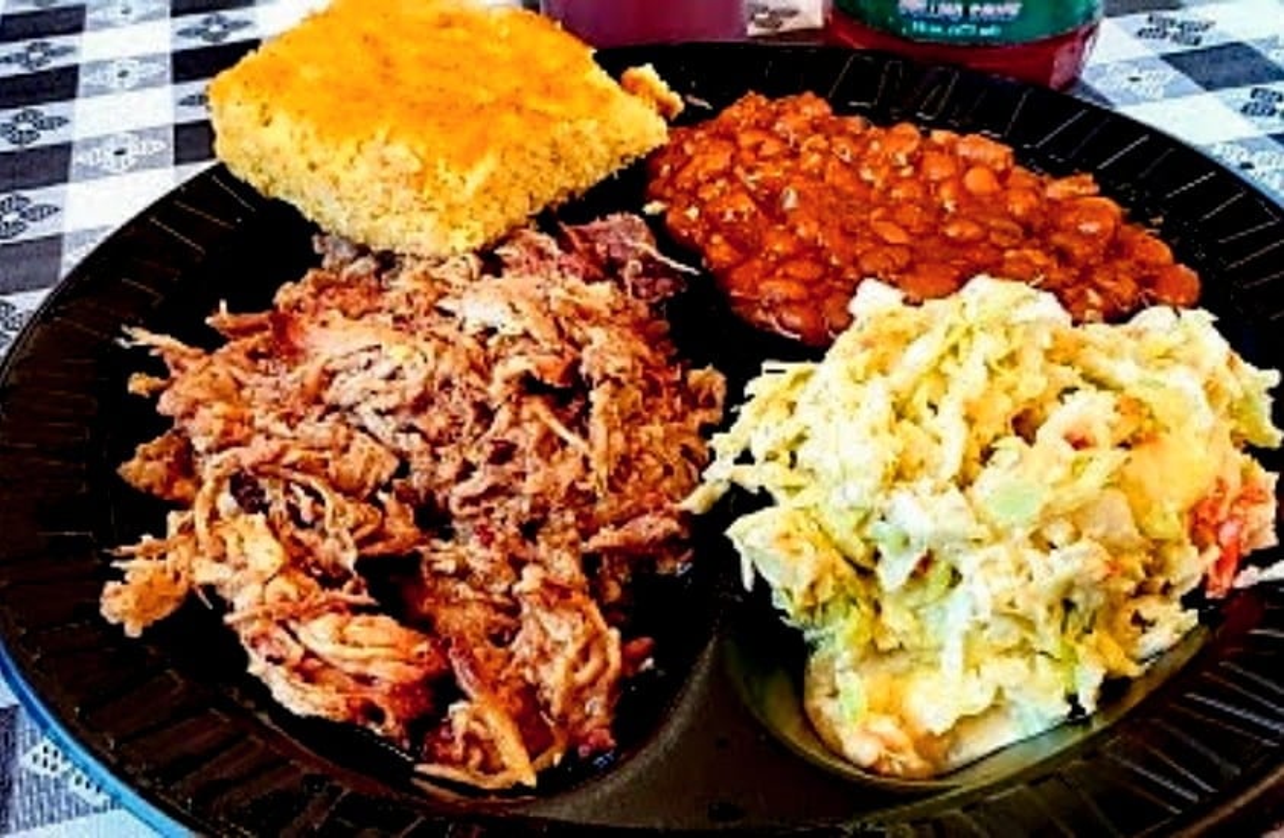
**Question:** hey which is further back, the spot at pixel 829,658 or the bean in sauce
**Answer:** Farther: the bean in sauce

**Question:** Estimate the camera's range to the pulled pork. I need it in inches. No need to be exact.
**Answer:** Approximately 19 inches.

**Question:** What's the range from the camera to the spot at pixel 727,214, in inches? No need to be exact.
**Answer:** 21 inches.

